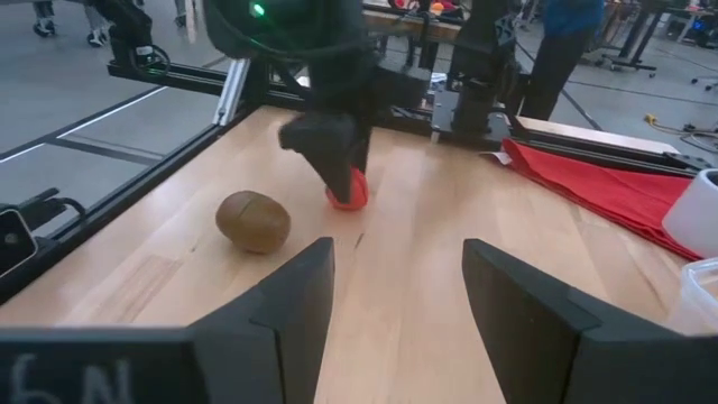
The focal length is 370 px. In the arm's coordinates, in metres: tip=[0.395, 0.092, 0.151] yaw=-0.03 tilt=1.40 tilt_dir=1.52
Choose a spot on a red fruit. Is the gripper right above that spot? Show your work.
Red fruit: at (358, 192)
Going straight down, the gripper lands: below the picture
Offset right in the picture: about 0.005 m
Offset up in the picture: about 0.256 m
Picture right, in the arm's axes = (cos(yaw), sin(yaw)) = (cos(-0.03), sin(-0.03)) = (1.000, -0.030)
Picture up, in the arm's axes = (-sin(yaw), cos(yaw)) = (0.030, 1.000)
Move = offset right * picture right + offset up * picture up = 0.005 * (1.000, -0.030) + 0.256 * (0.030, 1.000) = (0.013, 0.256) m
Target = tip + move = (0.395, 0.092) + (0.013, 0.256) = (0.408, 0.348) m
Distance to move = sqrt(0.013^2 + 0.256^2) = 0.256 m
Lined up (within 0.02 m)? 0.256 >= 0.02, so no
